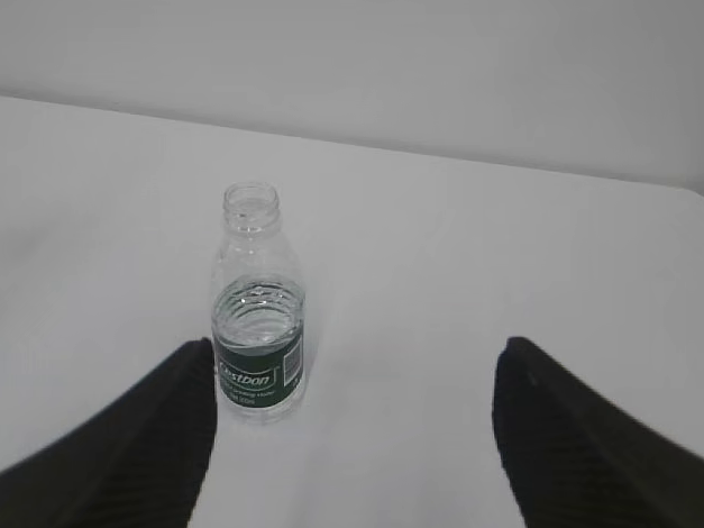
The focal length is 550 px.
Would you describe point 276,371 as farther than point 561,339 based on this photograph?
No

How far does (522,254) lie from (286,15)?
0.365 metres

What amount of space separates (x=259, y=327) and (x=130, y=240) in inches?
10.22

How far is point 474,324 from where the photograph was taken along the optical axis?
0.472 meters

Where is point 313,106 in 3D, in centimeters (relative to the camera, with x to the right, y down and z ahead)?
(-4.7, -19.6, 67.9)

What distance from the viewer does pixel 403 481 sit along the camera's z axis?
0.365 m

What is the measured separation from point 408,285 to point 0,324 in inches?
13.21

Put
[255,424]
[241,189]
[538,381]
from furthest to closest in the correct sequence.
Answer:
[255,424]
[241,189]
[538,381]

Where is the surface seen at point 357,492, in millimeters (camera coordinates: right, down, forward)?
(4, 145, 358)

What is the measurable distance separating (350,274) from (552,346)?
18.4 cm

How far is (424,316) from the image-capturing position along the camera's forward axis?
0.476 m

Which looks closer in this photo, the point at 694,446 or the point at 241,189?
the point at 241,189

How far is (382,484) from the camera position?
36.3 cm

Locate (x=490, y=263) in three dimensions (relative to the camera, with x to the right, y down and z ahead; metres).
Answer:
(0.133, -0.001, 0.531)

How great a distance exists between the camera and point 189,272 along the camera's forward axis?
0.499 meters

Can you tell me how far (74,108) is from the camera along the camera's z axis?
712 mm

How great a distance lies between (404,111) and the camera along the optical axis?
662 millimetres

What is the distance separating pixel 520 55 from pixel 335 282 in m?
0.328

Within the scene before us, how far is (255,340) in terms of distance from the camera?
32.9cm

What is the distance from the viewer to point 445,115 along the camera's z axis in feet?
2.156

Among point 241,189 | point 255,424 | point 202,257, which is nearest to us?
point 241,189

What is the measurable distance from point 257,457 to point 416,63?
454 mm

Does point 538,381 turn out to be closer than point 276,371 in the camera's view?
Yes
